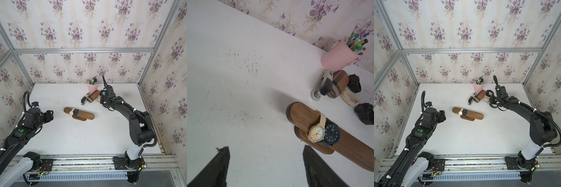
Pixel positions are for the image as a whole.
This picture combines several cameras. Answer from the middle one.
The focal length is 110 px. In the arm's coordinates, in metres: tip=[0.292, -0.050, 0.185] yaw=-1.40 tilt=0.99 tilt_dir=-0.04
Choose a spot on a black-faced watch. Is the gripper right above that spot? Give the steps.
Black-faced watch: at (332, 133)
Going straight down, the gripper lands at: (243, 151)
Error right in the picture ≈ 0.180 m
Error up in the picture ≈ 0.033 m
Picture right, in the arm's axes = (cos(yaw), sin(yaw)) = (cos(-1.40), sin(-1.40)) = (0.170, -0.985)
Picture up, in the arm's axes = (-sin(yaw), cos(yaw)) = (0.985, 0.170)
Move = error right * picture right + error up * picture up = 0.180 * (0.170, -0.985) + 0.033 * (0.985, 0.170) = (0.063, -0.172) m
New position = tip + move = (0.292, -0.050) + (0.063, -0.172) = (0.355, -0.222) m
Distance to move = sqrt(0.063^2 + (-0.172)^2) = 0.183 m
Lined up (within 0.02 m)? 0.183 >= 0.02, so no
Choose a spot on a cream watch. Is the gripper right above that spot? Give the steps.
Cream watch: at (316, 132)
Going straight down, the gripper lands at: (243, 151)
Error right in the picture ≈ 0.140 m
Error up in the picture ≈ 0.035 m
Picture right, in the arm's axes = (cos(yaw), sin(yaw)) = (cos(-1.40), sin(-1.40)) = (0.170, -0.985)
Picture up, in the arm's axes = (-sin(yaw), cos(yaw)) = (0.985, 0.170)
Move = error right * picture right + error up * picture up = 0.140 * (0.170, -0.985) + 0.035 * (0.985, 0.170) = (0.058, -0.132) m
New position = tip + move = (0.292, -0.050) + (0.058, -0.132) = (0.350, -0.182) m
Distance to move = sqrt(0.058^2 + (-0.132)^2) = 0.144 m
Lined up (within 0.02 m)? 0.144 >= 0.02, so no
